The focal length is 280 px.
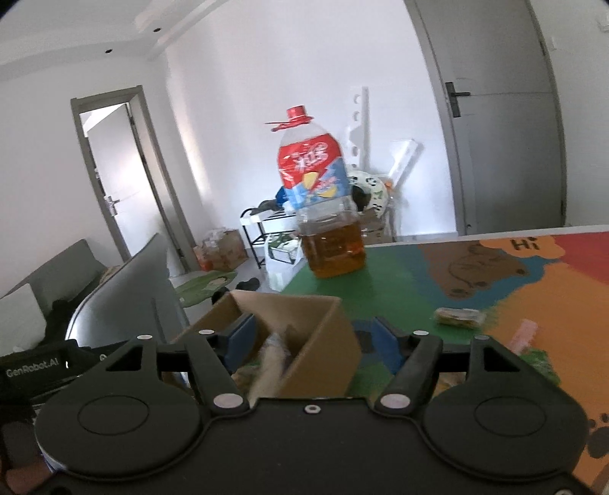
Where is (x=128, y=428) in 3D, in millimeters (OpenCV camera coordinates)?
(-37, 36, 40)

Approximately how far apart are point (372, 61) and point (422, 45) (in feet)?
1.15

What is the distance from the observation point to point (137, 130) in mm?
2253

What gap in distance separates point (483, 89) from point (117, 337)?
6.578ft

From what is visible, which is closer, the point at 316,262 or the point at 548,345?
the point at 548,345

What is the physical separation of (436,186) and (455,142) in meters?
0.33

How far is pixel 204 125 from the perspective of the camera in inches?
87.21

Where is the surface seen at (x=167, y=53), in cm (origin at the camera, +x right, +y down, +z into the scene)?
(-140.2, -191.8, 197.3)

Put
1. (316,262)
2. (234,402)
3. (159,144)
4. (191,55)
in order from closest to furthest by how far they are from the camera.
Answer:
(234,402), (316,262), (191,55), (159,144)

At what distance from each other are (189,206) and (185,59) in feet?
4.76

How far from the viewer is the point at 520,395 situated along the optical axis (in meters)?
0.05

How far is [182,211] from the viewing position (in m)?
2.60

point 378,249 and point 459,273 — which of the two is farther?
point 378,249

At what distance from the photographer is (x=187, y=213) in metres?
2.63

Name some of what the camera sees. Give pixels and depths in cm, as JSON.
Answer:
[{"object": "red cap", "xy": [296, 114], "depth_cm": 42.0}, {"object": "pale packet", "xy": [270, 362], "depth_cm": 26.4}, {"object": "colourful table mat", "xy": [400, 274], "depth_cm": 44.9}, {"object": "small yellow snack packet", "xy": [459, 317], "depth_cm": 29.6}]

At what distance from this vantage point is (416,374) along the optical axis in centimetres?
6.7

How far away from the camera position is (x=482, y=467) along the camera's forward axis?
32 mm

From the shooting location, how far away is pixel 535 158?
1.33 m
